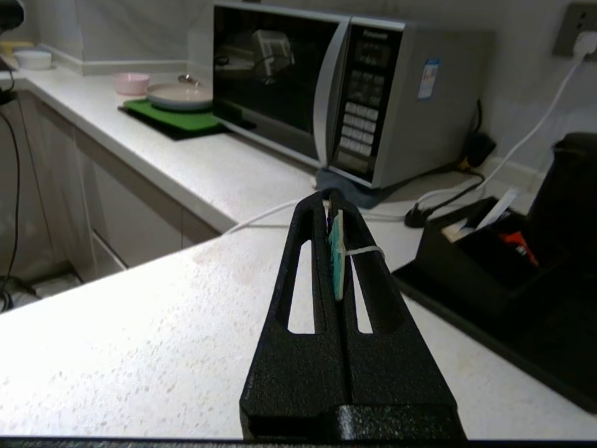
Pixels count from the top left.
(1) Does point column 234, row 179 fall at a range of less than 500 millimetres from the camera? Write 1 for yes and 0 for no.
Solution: 0
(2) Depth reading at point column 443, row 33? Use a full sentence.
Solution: Seen from the camera, point column 443, row 33 lies at a depth of 655 millimetres.
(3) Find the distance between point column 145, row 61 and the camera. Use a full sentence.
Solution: The depth of point column 145, row 61 is 1499 millimetres.
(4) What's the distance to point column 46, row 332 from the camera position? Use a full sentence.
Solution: From the viewpoint of this photo, point column 46, row 332 is 386 millimetres away.
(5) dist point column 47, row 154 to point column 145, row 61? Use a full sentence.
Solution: The direct distance between point column 47, row 154 and point column 145, row 61 works out to 488 millimetres.
